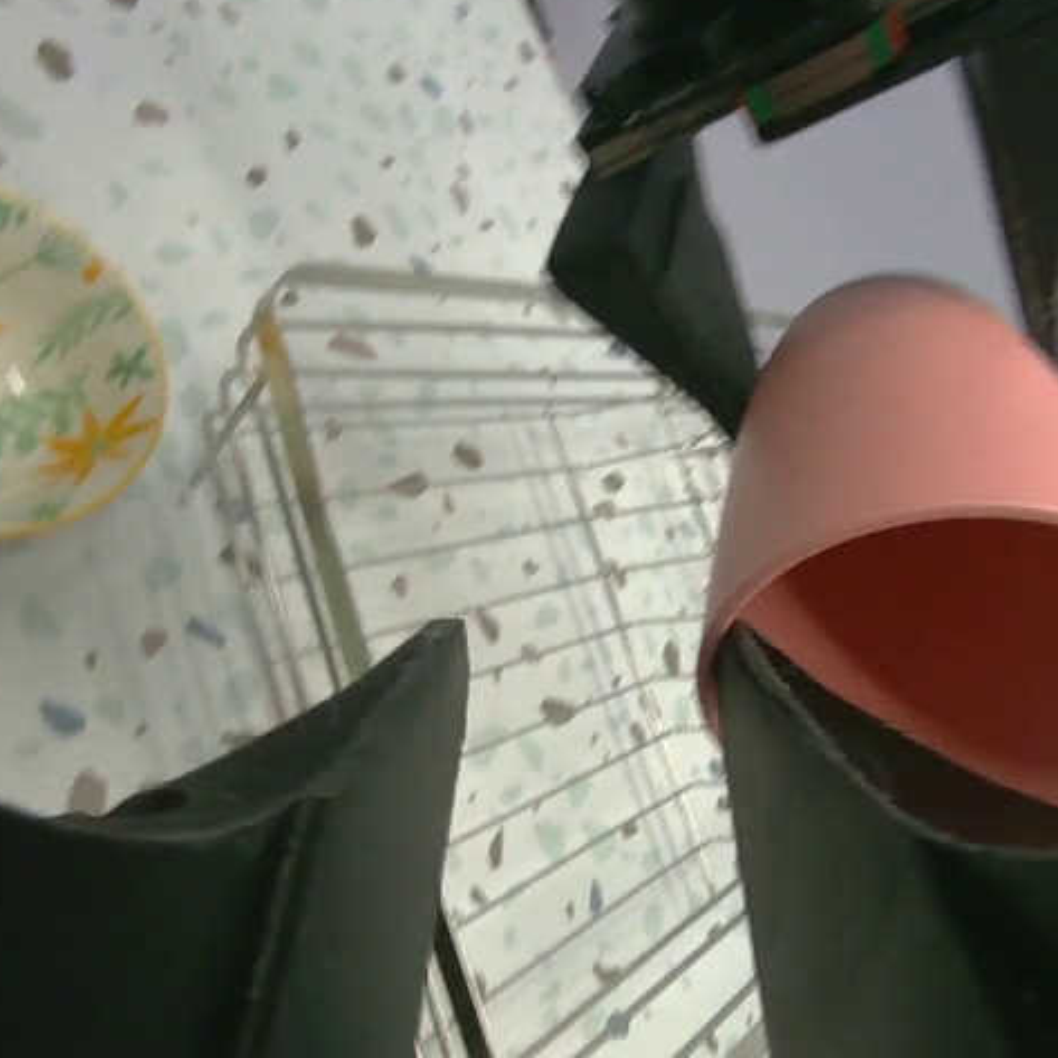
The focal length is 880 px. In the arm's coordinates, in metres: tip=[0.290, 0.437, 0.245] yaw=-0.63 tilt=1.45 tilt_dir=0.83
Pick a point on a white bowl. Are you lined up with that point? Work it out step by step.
White bowl: at (10, 352)
Going straight down, the gripper lands at: (122, 836)
Error right in the image ≈ -0.084 m
Error up in the image ≈ 0.149 m
Image right, in the arm's axes = (cos(yaw), sin(yaw)) = (cos(-0.63), sin(-0.63)) = (0.808, -0.589)
Image up, in the arm's axes = (-sin(yaw), cos(yaw)) = (0.589, 0.808)
Move = error right × image right + error up × image up = -0.084 × (0.808, -0.589) + 0.149 × (0.589, 0.808) = (0.020, 0.170) m
Target = tip + move = (0.290, 0.437) + (0.020, 0.170) = (0.310, 0.607) m
Length of the move = √(0.020² + 0.170²) = 0.171 m
Lined up (within 0.02 m)? 0.171 ≥ 0.02, so no
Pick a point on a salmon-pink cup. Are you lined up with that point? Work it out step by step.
Salmon-pink cup: at (940, 537)
Going straight down, the gripper lands at: (122, 836)
Error right in the image ≈ 0.078 m
Error up in the image ≈ 0.038 m
Image right, in the arm's axes = (cos(yaw), sin(yaw)) = (cos(-0.63), sin(-0.63)) = (0.808, -0.589)
Image up, in the arm's axes = (-sin(yaw), cos(yaw)) = (0.589, 0.808)
Move = error right × image right + error up × image up = 0.078 × (0.808, -0.589) + 0.038 × (0.589, 0.808) = (0.085, -0.015) m
Target = tip + move = (0.290, 0.437) + (0.085, -0.015) = (0.375, 0.422) m
Length of the move = √(0.085² + (-0.015)²) = 0.086 m
Lined up (within 0.02 m)? 0.086 ≥ 0.02, so no
